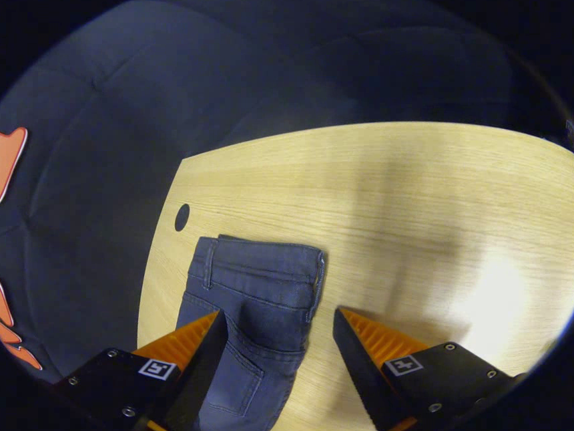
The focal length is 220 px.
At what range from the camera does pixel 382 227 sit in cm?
13.6

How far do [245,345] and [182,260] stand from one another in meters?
0.189

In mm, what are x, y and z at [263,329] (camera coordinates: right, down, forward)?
(-19, 108, 155)

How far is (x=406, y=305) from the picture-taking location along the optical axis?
0.352 feet

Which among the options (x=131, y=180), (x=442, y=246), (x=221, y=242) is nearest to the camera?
(x=442, y=246)

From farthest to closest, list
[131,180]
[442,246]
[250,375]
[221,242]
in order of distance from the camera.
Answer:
1. [131,180]
2. [221,242]
3. [250,375]
4. [442,246]

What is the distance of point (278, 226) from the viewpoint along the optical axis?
0.637 feet

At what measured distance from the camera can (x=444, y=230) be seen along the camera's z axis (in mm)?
107

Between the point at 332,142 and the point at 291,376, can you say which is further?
the point at 332,142

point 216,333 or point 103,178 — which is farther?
point 103,178

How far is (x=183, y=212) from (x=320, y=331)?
30.1cm

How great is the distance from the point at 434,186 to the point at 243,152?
0.787 ft

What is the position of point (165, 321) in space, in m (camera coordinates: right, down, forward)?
(-0.201, 0.200, 0.274)

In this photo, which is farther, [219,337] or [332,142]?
[332,142]

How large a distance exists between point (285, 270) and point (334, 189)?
85mm

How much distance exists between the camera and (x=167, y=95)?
314mm

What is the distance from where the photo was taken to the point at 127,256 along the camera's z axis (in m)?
0.341

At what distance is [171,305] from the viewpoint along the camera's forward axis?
274 mm

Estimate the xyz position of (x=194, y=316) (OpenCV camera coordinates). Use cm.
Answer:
(-10.6, 13.2, 20.5)

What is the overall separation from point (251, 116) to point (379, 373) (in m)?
0.475

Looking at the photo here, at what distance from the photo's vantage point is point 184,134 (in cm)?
39.9

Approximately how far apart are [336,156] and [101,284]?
46.8 cm

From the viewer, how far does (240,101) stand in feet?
1.202
